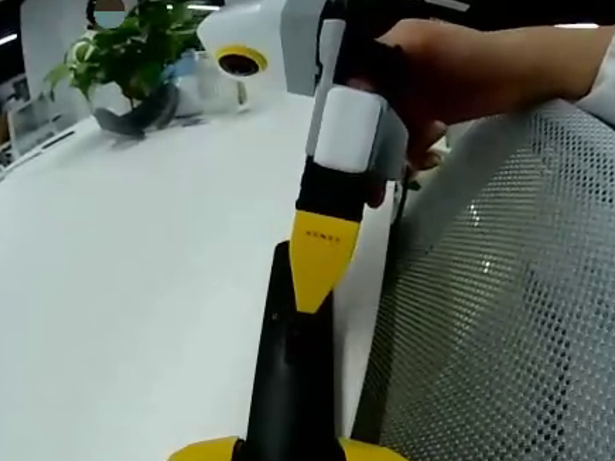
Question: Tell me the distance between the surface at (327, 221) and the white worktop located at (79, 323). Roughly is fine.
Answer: Around 175 mm

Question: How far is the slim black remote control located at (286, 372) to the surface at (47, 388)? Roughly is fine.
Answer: Around 151 mm

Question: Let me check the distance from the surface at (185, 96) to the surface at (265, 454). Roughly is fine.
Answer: Around 631 mm

